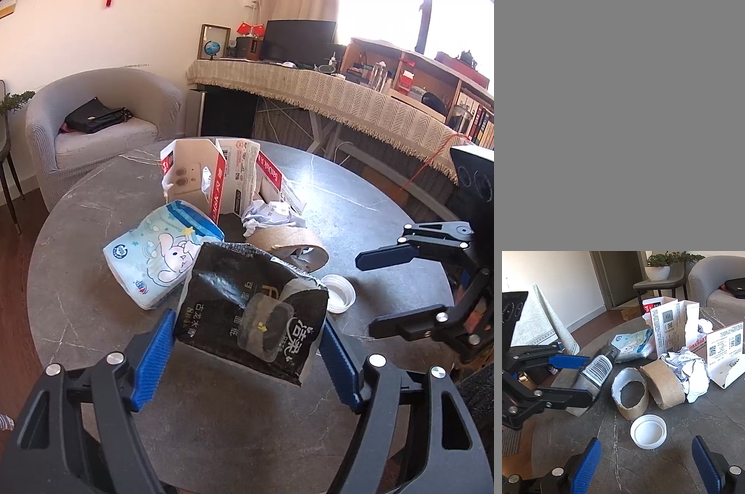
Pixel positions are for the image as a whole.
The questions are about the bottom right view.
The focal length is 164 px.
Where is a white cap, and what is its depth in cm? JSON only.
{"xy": [648, 431], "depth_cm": 14.3}
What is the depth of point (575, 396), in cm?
13.1
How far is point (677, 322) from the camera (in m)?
0.185
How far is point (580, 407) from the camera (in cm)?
13.8
